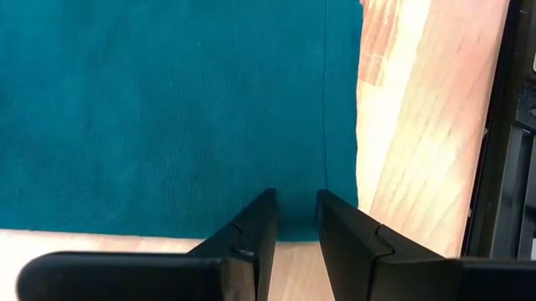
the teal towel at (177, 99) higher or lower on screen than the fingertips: higher
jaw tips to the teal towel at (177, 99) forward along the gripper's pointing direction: 1.9 centimeters
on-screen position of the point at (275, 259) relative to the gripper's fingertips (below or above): below
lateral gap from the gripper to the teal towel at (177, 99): left: 4.9 centimeters
